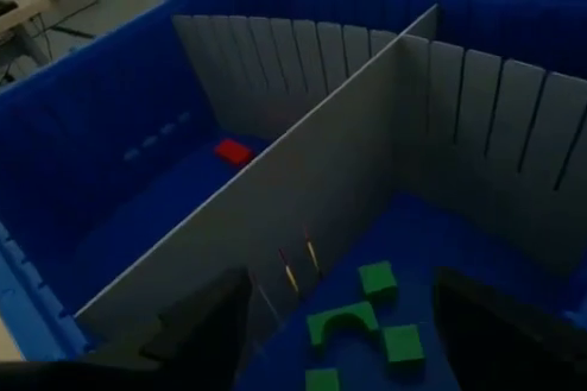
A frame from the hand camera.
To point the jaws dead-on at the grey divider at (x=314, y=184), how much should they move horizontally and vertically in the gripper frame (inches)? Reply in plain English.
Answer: The in-plane displacement from the gripper axis to the grey divider at (x=314, y=184) amounts to 0.2 inches to the left and 1.2 inches down.
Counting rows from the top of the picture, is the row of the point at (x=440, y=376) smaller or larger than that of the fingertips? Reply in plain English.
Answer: The row number is larger for the point at (x=440, y=376).
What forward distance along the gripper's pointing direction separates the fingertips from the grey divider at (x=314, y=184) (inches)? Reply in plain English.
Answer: The forward distance from the fingertips along the tool axis to the grey divider at (x=314, y=184) is 8.6 inches.
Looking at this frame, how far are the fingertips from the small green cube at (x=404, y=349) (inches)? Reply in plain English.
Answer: The Euclidean distance from the gripper fingertips to the small green cube at (x=404, y=349) is 9.5 inches.
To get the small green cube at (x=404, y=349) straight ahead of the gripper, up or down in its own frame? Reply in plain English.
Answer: For pointing at the small green cube at (x=404, y=349), the required vertical shift in the tool frame is down.
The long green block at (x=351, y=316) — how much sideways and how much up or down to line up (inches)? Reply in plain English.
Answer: For the TCP to aim directly at the long green block at (x=351, y=316), the required in-plane correction is 1.1 inches to the right and 5.9 inches down.
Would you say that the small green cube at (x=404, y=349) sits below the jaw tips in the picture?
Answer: Yes.
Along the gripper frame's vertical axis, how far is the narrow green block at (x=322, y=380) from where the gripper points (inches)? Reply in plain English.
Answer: The vertical component of the narrow green block at (x=322, y=380)'s offset from the gripper axis, in the wrist image, is 7.3 inches down.
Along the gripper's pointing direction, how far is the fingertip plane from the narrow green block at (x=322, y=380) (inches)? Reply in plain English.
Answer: The fingertips would draw even with the narrow green block at (x=322, y=380) after a forward move of 6.4 inches.
